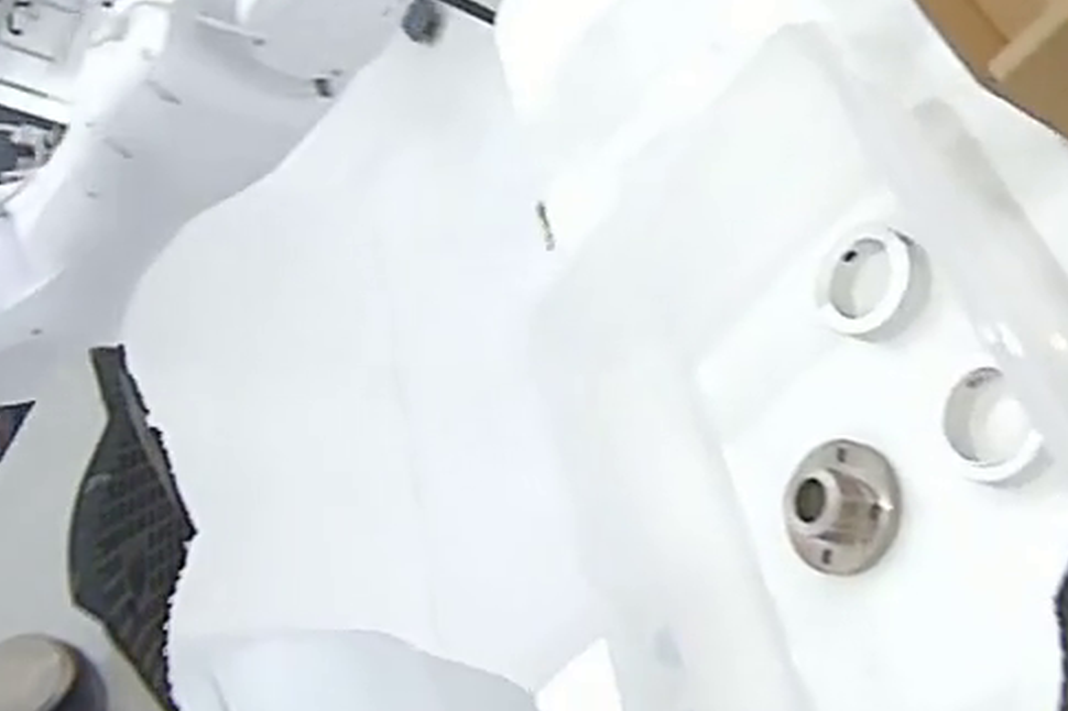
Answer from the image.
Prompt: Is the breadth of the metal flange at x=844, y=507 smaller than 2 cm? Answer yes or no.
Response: no

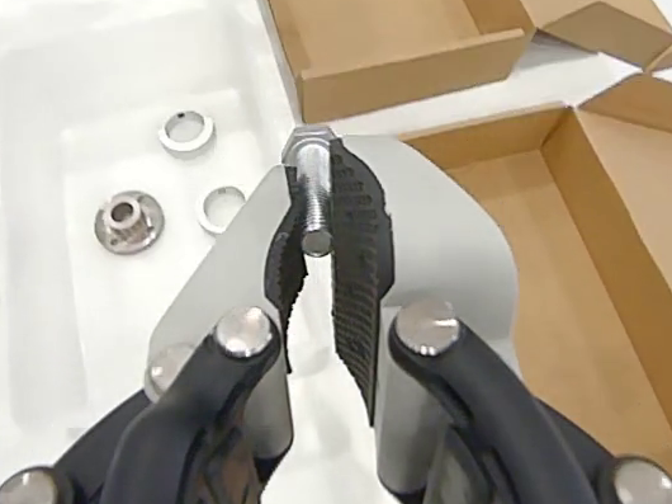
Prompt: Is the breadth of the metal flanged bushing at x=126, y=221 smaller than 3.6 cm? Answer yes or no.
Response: no

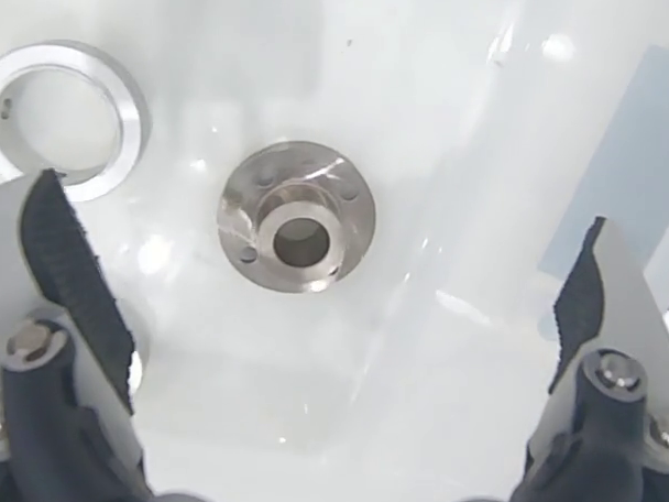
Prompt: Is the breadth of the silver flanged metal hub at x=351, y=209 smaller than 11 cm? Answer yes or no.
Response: yes

